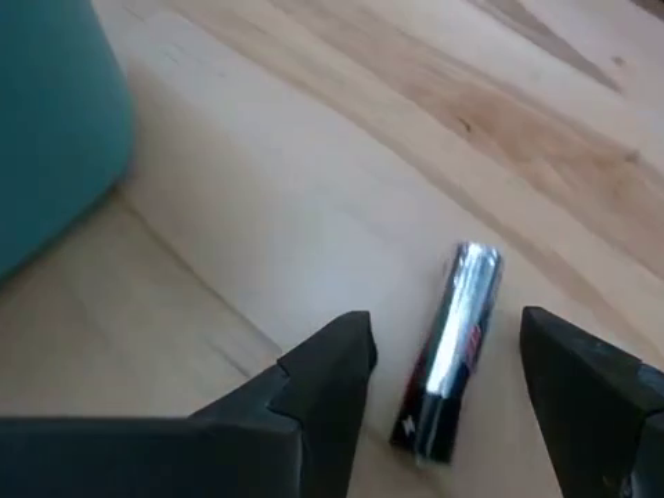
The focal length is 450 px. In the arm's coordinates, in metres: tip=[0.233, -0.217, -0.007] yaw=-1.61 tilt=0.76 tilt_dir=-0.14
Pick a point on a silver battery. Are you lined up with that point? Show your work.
Silver battery: pixel (450, 352)
Where the gripper would land if lowered straight down: (443, 327)
Gap right in the picture: about 0.000 m
Gap up in the picture: about -0.007 m
Picture right, in the arm's axes = (cos(yaw), sin(yaw)) = (cos(-1.61), sin(-1.61)) = (-0.039, -0.999)
Picture up, in the arm's axes = (-sin(yaw), cos(yaw)) = (0.999, -0.039)
Move = gap right * picture right + gap up * picture up = 0.000 * (-0.039, -0.999) + (-0.007) * (0.999, -0.039) = (-0.007, 0.000) m
Target = tip + move = (0.233, -0.217) + (-0.007, 0.000) = (0.226, -0.217) m
Distance to move = sqrt((-0.007)^2 + 0.000^2) = 0.007 m
Lined up (within 0.02 m)? 0.007 < 0.02, so yes
